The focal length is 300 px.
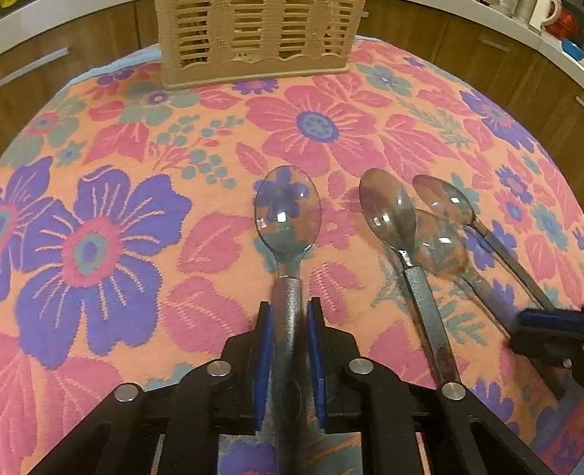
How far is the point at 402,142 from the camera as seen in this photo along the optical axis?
0.22 meters

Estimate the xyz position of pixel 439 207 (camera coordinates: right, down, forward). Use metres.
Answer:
(0.098, -0.020, 0.183)

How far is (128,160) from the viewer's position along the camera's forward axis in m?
0.17

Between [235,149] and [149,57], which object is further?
[149,57]

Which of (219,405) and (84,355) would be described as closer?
(219,405)

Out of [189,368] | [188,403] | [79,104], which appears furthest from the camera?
[79,104]

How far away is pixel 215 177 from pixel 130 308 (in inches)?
3.53

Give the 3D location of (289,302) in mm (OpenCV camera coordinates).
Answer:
(-1, 29, 131)

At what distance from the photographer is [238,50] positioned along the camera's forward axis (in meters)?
0.21

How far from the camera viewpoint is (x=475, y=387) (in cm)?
12.0

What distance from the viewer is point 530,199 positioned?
20.9 centimetres

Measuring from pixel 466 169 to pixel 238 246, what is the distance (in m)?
0.19

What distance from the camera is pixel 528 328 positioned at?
0.406 ft

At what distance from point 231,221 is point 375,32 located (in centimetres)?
51.5

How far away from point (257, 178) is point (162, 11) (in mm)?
156

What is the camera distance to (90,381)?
102mm

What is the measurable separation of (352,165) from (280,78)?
0.12m

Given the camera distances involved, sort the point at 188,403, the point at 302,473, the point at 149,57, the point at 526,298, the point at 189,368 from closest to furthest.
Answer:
1. the point at 188,403
2. the point at 302,473
3. the point at 189,368
4. the point at 526,298
5. the point at 149,57

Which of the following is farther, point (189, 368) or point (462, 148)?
point (462, 148)

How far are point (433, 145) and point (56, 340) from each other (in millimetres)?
289

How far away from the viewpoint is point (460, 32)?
1.603ft

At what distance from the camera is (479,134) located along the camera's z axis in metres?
0.25

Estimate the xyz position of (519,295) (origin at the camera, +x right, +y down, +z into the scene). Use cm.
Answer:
(14.9, 3.8, 15.3)
